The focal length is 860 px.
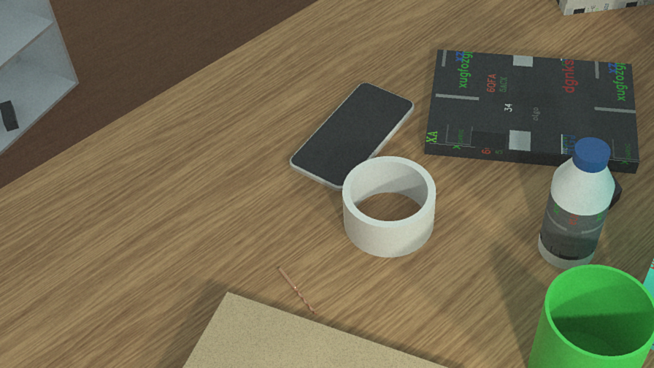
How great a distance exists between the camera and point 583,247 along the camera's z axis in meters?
0.795

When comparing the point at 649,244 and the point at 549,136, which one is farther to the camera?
the point at 549,136

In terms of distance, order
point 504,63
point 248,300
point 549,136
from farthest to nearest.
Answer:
1. point 504,63
2. point 549,136
3. point 248,300

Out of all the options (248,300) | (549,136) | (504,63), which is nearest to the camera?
(248,300)

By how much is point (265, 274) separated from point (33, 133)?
131.2cm

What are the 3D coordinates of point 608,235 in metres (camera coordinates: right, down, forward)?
(0.278, 0.051, 0.845)

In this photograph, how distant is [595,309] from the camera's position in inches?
29.16

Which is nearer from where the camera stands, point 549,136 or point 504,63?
point 549,136

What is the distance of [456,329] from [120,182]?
392 mm

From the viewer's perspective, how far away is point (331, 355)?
0.738m

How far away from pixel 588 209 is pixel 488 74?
0.892 ft

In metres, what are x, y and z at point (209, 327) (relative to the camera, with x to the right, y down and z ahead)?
(-0.105, 0.128, 0.762)

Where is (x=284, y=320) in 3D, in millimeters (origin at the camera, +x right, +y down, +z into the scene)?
(-38, 122, 762)

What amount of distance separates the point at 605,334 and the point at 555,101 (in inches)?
11.43

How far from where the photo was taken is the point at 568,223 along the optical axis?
772 mm

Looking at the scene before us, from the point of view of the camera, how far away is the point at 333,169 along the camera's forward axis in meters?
0.909

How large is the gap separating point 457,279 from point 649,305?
0.193 metres

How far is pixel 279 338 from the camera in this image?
75.1 cm

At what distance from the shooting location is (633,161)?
2.894 ft

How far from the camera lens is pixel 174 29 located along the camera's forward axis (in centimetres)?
219.6

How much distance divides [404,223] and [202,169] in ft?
0.813

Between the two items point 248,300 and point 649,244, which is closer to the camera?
point 248,300

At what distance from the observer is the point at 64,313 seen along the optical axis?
81.7 cm
